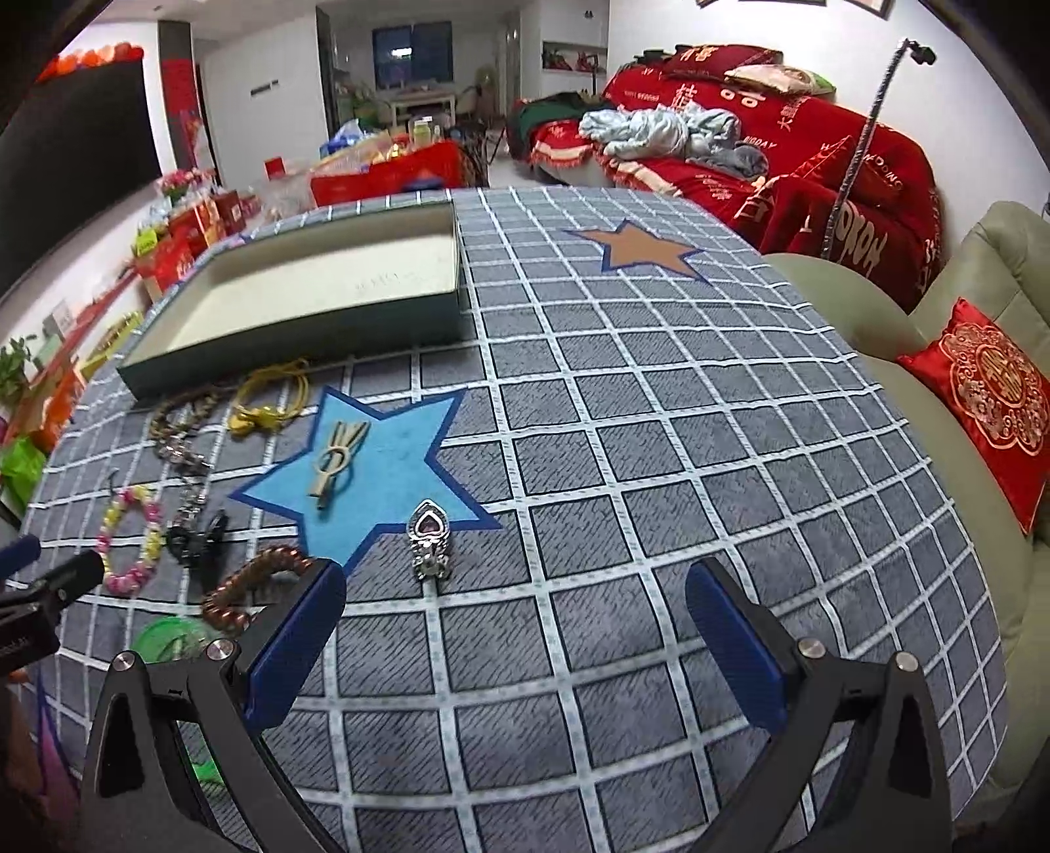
If the empty dark green tray near [296, 329] were shoved to the right across the picture, would it head toward the edge or the middle?
Answer: the middle
Does a rightward nudge carry the tan hairpin toward the centre or away from the centre of the image?
Answer: toward the centre
If the empty dark green tray near [296, 329] were knocked straight sideways toward the farther of the photo's left and right edges, which edge would it head for, left or right?
Answer: right
Which direction, left or right, would you tug the tan hairpin to get it nearer the middle of the image?
Answer: right
